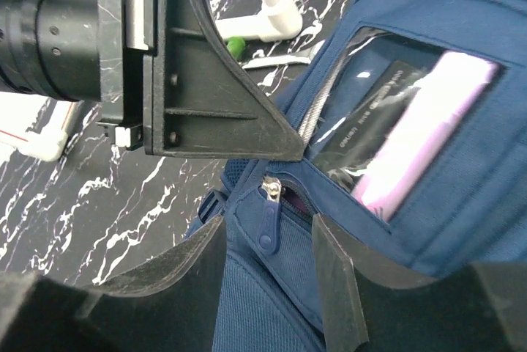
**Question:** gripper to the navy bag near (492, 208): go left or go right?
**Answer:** right

